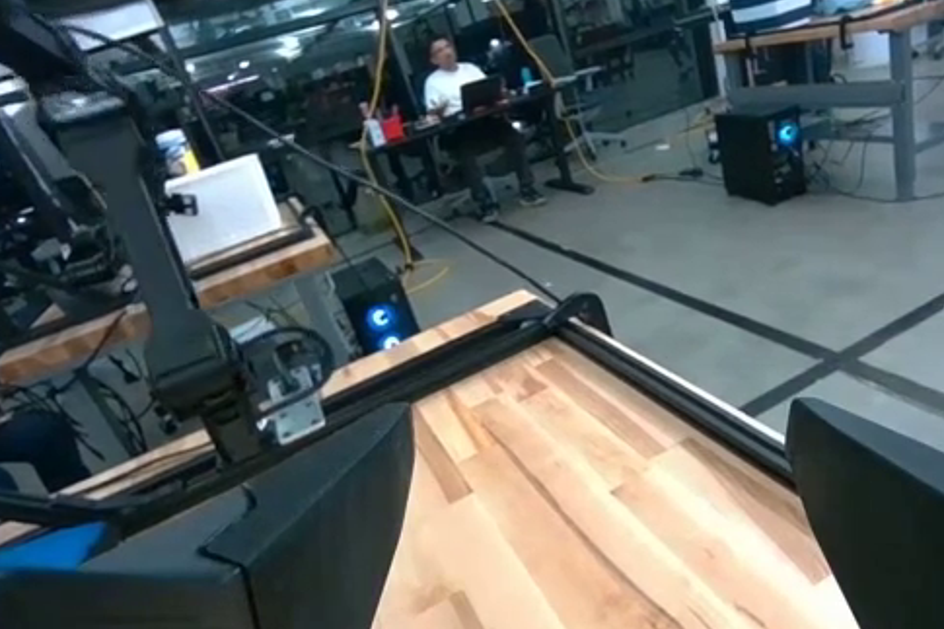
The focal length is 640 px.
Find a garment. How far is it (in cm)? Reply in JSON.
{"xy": [444, 80], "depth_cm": 416.6}
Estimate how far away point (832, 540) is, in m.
0.095
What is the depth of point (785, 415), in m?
1.893
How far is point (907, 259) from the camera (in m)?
2.553
